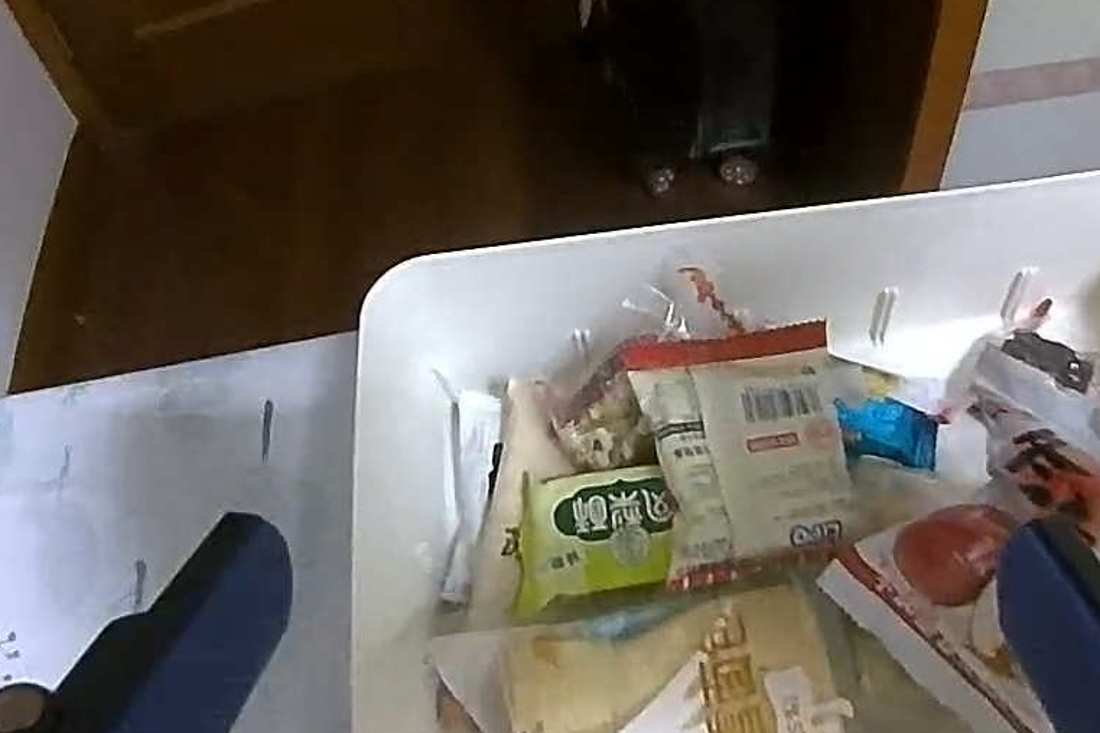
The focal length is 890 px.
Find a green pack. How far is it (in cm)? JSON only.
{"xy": [598, 528], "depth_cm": 27.7}
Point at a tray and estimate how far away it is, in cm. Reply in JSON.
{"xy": [410, 398], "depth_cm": 30.4}
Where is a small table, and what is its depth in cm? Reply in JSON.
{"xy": [121, 499], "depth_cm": 34.2}
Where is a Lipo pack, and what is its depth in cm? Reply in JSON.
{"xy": [757, 456], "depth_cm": 27.0}
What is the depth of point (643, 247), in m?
0.294
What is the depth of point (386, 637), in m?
0.238
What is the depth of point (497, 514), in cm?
29.8
